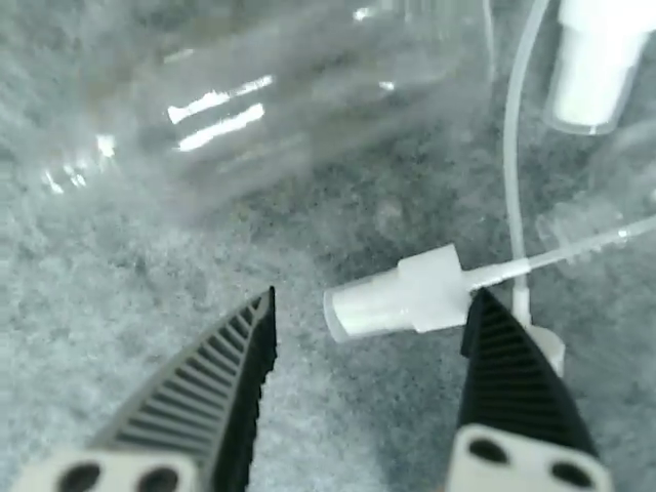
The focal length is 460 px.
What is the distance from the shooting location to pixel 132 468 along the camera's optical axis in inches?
2.80

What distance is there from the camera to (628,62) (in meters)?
0.118

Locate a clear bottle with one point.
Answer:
[265,113]

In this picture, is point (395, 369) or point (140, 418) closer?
point (140, 418)

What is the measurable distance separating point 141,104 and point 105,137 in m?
0.016

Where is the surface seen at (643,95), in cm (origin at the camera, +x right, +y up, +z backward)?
(8.3, 4.1, -12.2)

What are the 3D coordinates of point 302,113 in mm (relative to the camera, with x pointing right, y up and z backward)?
(-7, 38, -129)

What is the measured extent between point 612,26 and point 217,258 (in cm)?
12.4

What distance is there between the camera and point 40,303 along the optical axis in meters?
0.155

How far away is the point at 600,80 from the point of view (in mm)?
121

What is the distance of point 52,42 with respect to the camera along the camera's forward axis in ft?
0.418

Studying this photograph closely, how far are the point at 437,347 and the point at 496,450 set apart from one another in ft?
0.247

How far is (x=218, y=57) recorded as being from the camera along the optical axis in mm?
126

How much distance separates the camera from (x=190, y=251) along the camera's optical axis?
0.475 feet

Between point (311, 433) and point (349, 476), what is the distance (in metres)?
0.022

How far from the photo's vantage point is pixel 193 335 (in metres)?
0.155

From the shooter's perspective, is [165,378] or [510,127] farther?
[510,127]
